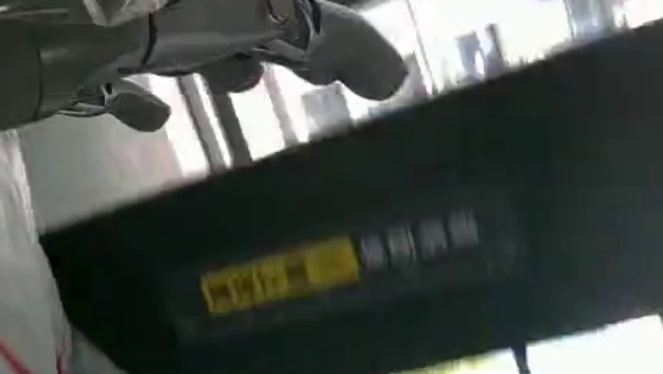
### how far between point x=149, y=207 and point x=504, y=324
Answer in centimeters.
21.0cm

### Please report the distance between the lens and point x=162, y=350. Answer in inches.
14.4in

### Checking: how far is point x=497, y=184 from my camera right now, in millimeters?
330mm

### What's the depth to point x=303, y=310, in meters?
0.351m

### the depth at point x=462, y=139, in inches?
13.0in

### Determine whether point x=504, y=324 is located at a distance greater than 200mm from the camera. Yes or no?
yes

